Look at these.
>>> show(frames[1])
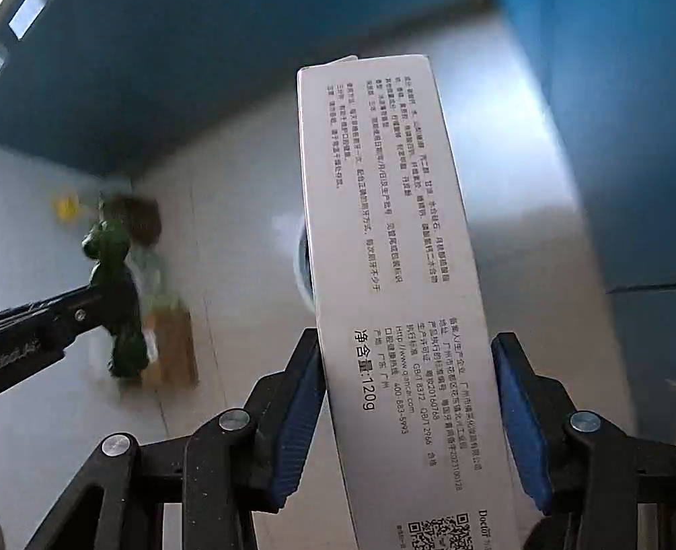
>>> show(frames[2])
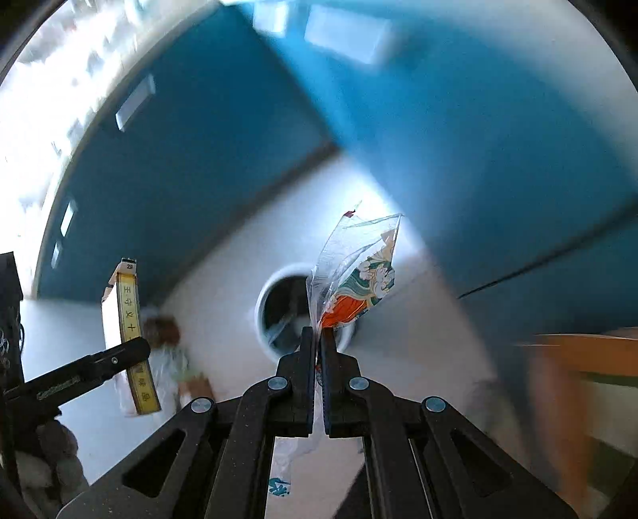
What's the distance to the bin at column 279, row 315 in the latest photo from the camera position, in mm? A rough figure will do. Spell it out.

Six hundred forty-two millimetres.

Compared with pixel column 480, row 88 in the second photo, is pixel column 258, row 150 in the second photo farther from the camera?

Yes.

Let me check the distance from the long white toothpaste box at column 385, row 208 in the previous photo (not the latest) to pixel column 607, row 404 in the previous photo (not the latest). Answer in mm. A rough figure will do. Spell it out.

Eight hundred nine millimetres.

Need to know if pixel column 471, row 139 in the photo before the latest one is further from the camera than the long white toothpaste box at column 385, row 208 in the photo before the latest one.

Yes.

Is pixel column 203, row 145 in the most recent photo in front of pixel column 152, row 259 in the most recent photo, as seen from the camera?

Yes.

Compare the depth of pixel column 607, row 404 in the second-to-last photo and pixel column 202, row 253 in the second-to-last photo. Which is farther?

Pixel column 202, row 253 in the second-to-last photo.

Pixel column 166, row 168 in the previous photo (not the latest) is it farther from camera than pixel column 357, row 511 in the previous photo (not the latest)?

Yes.

